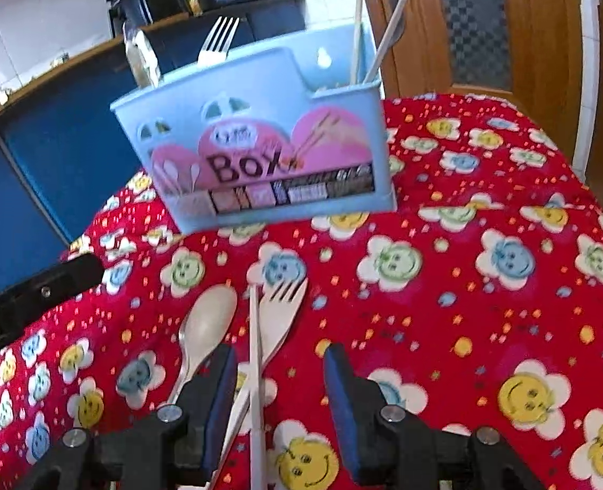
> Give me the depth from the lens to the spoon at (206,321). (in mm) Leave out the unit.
186
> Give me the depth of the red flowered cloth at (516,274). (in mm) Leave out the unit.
160
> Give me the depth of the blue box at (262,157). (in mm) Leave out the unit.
209
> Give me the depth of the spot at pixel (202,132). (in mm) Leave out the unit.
202
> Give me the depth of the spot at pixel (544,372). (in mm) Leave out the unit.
114
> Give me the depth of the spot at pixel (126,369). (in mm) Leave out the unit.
180
